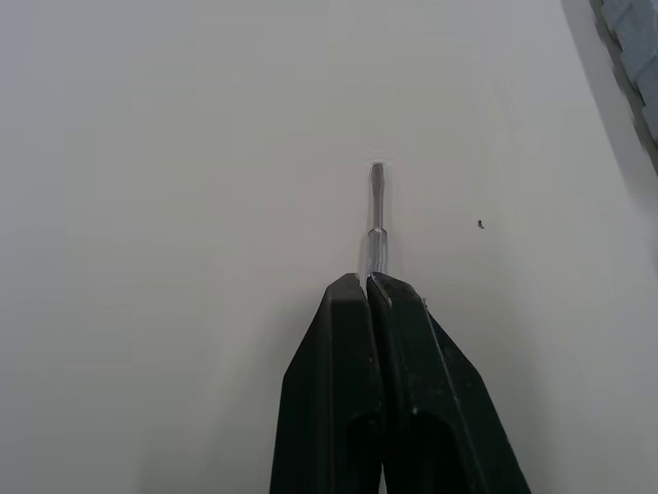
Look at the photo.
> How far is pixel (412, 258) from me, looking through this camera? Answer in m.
0.116 m
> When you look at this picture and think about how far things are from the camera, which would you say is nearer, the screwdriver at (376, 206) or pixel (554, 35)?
the screwdriver at (376, 206)
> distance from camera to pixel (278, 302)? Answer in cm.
10.8 cm
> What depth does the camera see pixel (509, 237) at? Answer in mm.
121 mm
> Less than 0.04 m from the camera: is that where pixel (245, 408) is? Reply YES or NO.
NO
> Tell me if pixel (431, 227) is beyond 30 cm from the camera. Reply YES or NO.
NO
